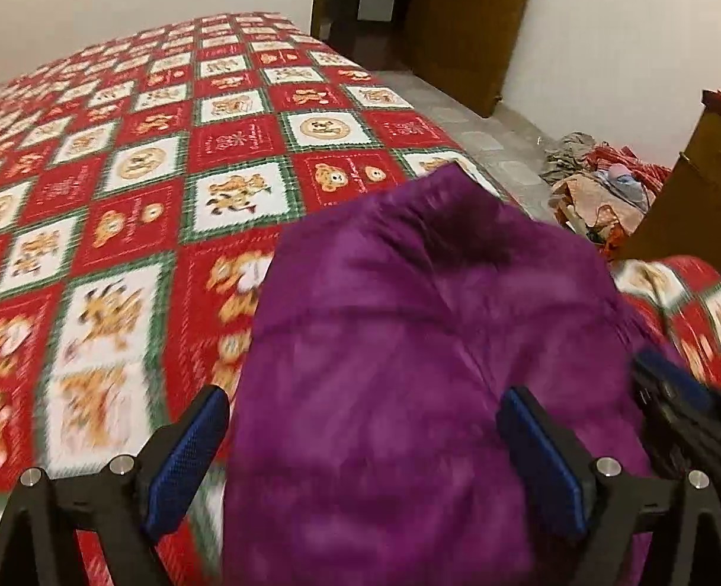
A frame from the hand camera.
Looking through the camera, point 160,414 is about 16.0 cm away.
The estimated depth of point 60,296 from the camera is 19.3 cm.
The vector from point 288,45 to point 253,0 has a length of 152.3 cm.
Weighing point 192,79 against point 288,45 for camera distance, the nearer is point 192,79.
Between point 253,0 and point 105,195, the one that comes first in depth is point 105,195.
